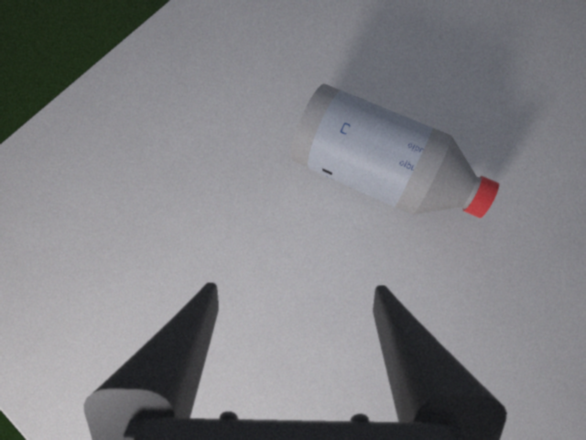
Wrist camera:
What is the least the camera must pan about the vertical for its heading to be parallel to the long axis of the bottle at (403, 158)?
~60 degrees.
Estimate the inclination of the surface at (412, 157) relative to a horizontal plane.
~18 degrees.
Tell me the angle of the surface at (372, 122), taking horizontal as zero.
~4 degrees.
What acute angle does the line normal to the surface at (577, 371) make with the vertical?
~0 degrees.
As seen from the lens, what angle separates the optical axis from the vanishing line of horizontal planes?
~71 degrees.
